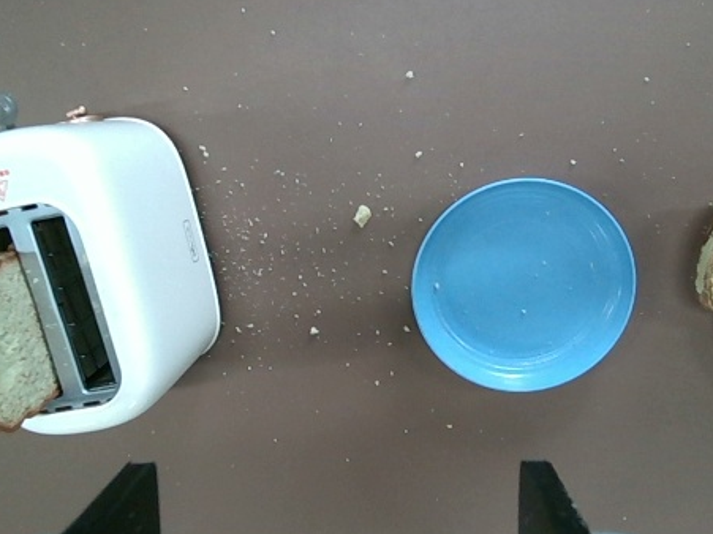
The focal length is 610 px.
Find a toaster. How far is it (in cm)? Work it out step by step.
Position in the image: (87, 195)
Opposite edges: (37, 126), (124, 422)
Span in the image = √((124 - 37)² + (422 - 126)²) = 309 px
Physical span ≈ 21.5 cm
Depth = focal length × physical span / span in the image = 610 × 21.5 / 309 = 42.4 cm
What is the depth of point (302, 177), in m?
0.555
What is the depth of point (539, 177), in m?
0.543
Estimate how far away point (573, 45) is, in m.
0.517
